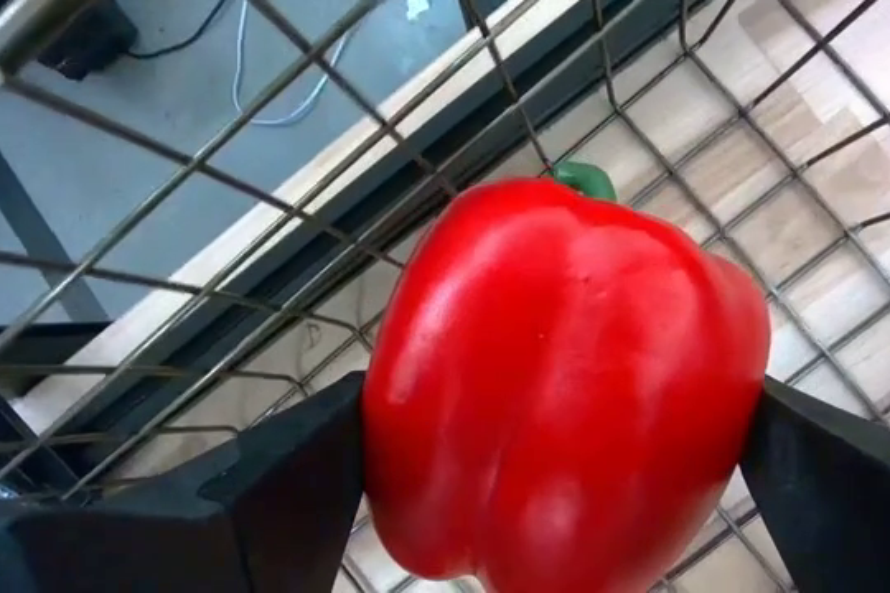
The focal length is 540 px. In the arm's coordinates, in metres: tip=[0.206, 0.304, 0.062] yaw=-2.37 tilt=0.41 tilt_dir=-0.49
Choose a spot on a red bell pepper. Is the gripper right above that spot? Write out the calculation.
Red bell pepper: pixel (561, 379)
Where the gripper would land: (555, 394)
Offset right in the picture ≈ 0.002 m
Offset up in the picture ≈ 0.005 m
Picture right, in the arm's axes = (cos(yaw), sin(yaw)) = (cos(-2.37), sin(-2.37)) = (-0.717, -0.697)
Picture up, in the arm's axes = (-sin(yaw), cos(yaw)) = (0.697, -0.717)
Move = offset right × picture right + offset up × picture up = 0.002 × (-0.717, -0.697) + 0.005 × (0.697, -0.717) = (0.002, -0.005) m
New position = tip + move = (0.206, 0.304) + (0.002, -0.005) = (0.208, 0.299) m
Distance to move = √(0.002² + (-0.005)²) = 0.005 m
Lined up (within 0.02 m)? 0.005 < 0.02, so yes
